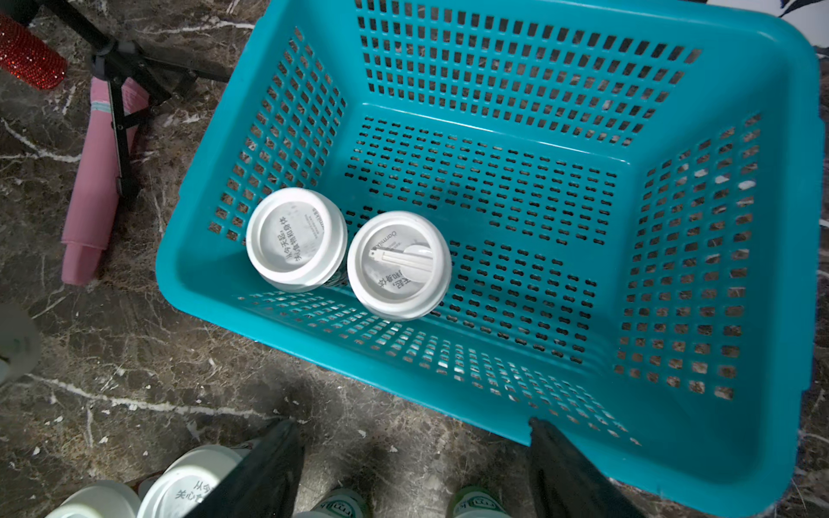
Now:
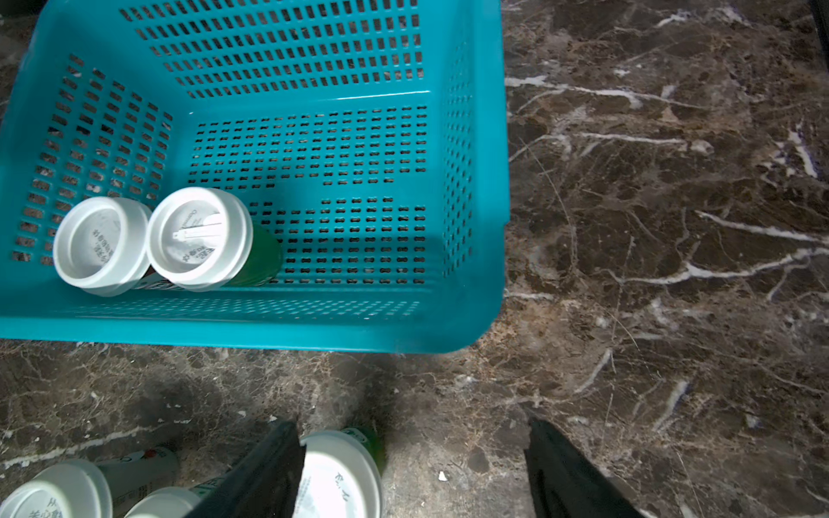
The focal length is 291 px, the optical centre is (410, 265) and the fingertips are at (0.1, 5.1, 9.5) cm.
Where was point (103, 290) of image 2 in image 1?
[286, 286]
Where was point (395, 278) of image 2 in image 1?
[550, 348]
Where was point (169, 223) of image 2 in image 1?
[370, 240]
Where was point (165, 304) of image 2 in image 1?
[325, 311]
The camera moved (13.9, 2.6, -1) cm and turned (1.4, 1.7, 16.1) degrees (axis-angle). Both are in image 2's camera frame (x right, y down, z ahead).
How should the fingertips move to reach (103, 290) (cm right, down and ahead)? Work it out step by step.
Same point in image 1: (286, 286)
Lens distortion: small
With the camera's turn undone = (286, 286) rotated by (-1.4, -1.7, -16.1) degrees = (287, 329)
Parallax in x = 287 - 103 = 184 px
Pixels from centre = 287 - 410 = -123 px
Depth = (focal length × move right - pixels from centre × move ahead) / parallax = (291 × 13.9 - (-123) × (-1)) / 184 = (4044.9 - 123) / 184 = 3921.9 / 184 = 21.3 cm
Right of the camera ≈ -22.5 cm
Down from the camera ≈ 1.6 cm
Offset = (right, down, depth) - fingertips = (-22.5, 1.6, 21.3) - (0.1, 5.1, 9.5) = (-22.6, -3.5, 11.8) cm
If I closed now, would that point be between the fingertips? no
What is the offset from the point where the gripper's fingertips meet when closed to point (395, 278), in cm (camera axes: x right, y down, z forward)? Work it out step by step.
Same point in image 1: (550, 348)
Lens distortion: small
With the camera's turn undone = (550, 348) rotated by (-1.4, -1.7, -16.1) degrees = (559, 314)
Parallax in x = 559 - 395 = 164 px
Pixels from centre = 559 - 410 = 149 px
Depth = (focal length × move right - pixels from centre × move ahead) / parallax = (291 × 13.9 - 149 × (-1)) / 164 = (4044.9 - (-149)) / 164 = 4193.9 / 164 = 25.6 cm
Right of the camera = (x - centre x) × depth / focal length = (395 - 410) × 25.6 / 291 = -1.3 cm
Down from the camera = (y - centre y) × depth / focal length = (278 - 265) × 25.6 / 291 = 1.1 cm
Offset = (right, down, depth) - fingertips = (-1.3, 1.1, 25.6) - (0.1, 5.1, 9.5) = (-1.4, -4.0, 16.1) cm
If I closed now, would that point be between the fingertips? no
